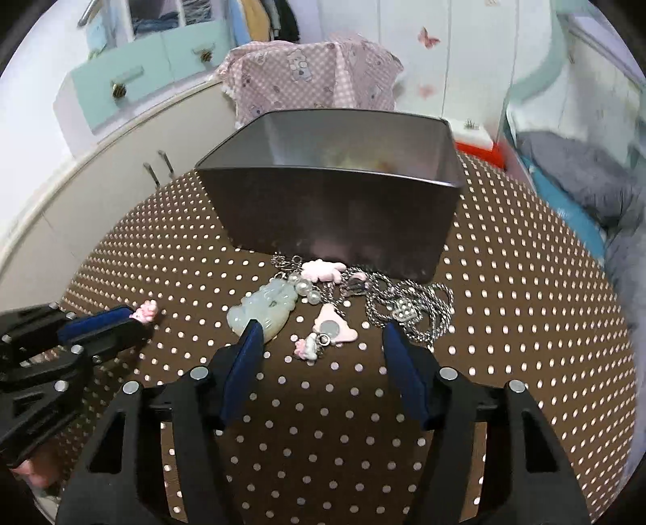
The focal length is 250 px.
The real-world distance between the surface at (139,387) and the surface at (465,255) is approximately 18.6 cm.
The real-world distance between the surface at (414,301) and the surface at (116,265) is approximately 25.4 cm.
The real-world distance between the surface at (472,88) and the surface at (199,364) is approximately 165.3 cm.
Measured from the camera, the surface at (414,301) is 12.9 cm away.
From the lens, the surface at (199,364) is about 11.9 cm away.
Depth comparison of the surface at (116,265) and the surface at (465,255): the farther is the surface at (116,265).
The range from the camera to the surface at (479,202) is 18.0 cm.
